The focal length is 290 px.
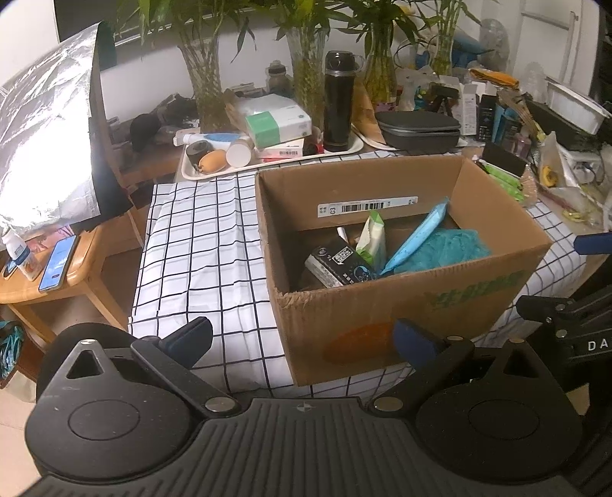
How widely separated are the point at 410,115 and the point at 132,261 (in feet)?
3.780

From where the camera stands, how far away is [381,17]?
1.725 feet

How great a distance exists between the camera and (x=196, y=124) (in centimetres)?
79.9

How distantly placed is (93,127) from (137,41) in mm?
659

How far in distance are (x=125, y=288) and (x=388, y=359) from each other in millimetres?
1052

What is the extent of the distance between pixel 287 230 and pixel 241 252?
0.129 meters

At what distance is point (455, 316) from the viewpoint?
23.1 centimetres

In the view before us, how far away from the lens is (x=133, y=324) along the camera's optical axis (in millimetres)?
340

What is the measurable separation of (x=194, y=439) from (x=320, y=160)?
0.617m

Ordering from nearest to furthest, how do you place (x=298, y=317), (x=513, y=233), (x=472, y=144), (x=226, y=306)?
(x=298, y=317)
(x=513, y=233)
(x=226, y=306)
(x=472, y=144)

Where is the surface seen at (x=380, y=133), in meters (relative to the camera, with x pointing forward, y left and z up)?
(0.626, -0.185, 0.295)

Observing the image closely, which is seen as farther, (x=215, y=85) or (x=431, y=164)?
(x=215, y=85)

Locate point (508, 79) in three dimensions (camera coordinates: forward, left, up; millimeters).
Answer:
(652, -718, 615)

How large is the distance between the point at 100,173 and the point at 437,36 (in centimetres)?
102.9

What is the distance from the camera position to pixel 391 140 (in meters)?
0.607

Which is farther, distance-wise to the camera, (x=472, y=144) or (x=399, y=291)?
(x=472, y=144)

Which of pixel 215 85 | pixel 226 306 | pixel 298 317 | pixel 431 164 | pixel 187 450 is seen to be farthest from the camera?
pixel 215 85

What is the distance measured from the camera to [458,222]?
1.084 feet

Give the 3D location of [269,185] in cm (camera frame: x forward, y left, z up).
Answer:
(28.6, 3.5, 7.1)

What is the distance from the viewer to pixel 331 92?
537 mm

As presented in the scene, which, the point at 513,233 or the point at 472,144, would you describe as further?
the point at 472,144

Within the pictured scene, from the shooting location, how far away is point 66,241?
48.6 centimetres

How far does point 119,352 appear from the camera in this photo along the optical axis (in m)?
0.080
